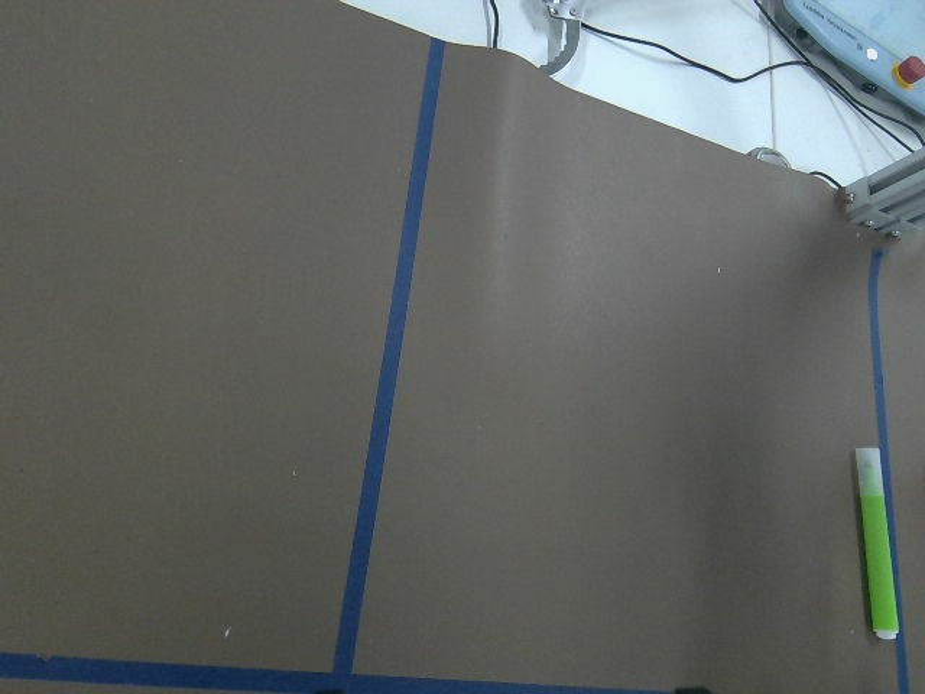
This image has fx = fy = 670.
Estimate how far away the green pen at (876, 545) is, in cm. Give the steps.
Actual size ≈ 13.4 cm
Endpoints: (867, 449), (886, 639)
Size in the image = sqrt((886 - 867)^2 + (639 - 449)^2) = 191 px
Depth = focal length * actual size / size in the image = 670 * 13.4 / 191 = 47.0 cm
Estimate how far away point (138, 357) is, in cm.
34.2
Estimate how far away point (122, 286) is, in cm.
34.7
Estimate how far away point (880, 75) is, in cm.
77.2
